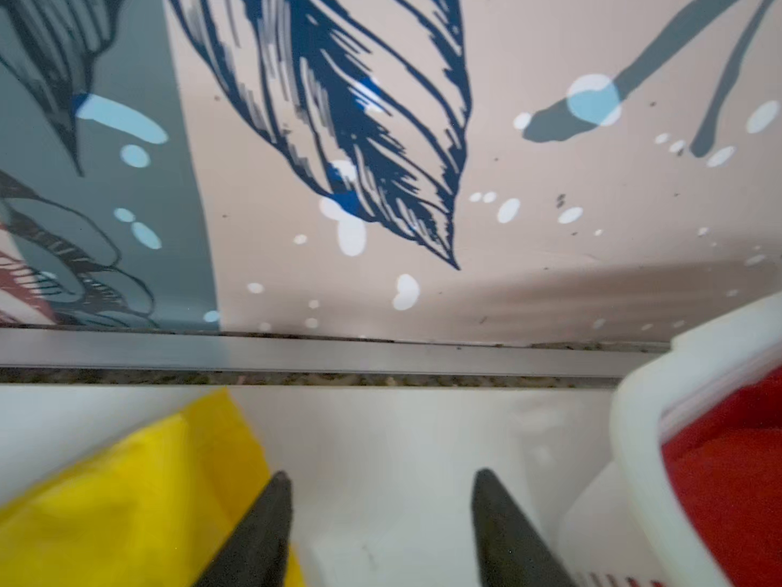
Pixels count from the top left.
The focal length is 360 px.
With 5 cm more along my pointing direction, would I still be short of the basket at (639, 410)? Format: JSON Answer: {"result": false}
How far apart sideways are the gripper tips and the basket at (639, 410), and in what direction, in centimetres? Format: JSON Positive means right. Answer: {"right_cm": 8.3}
